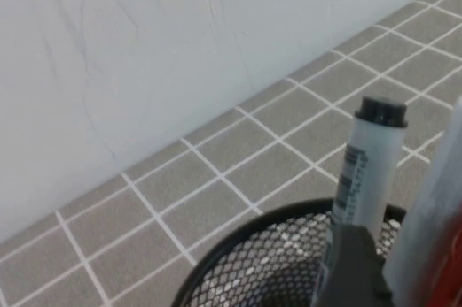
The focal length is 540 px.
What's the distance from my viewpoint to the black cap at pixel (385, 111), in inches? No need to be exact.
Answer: 6
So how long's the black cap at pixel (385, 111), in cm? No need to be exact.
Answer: 1
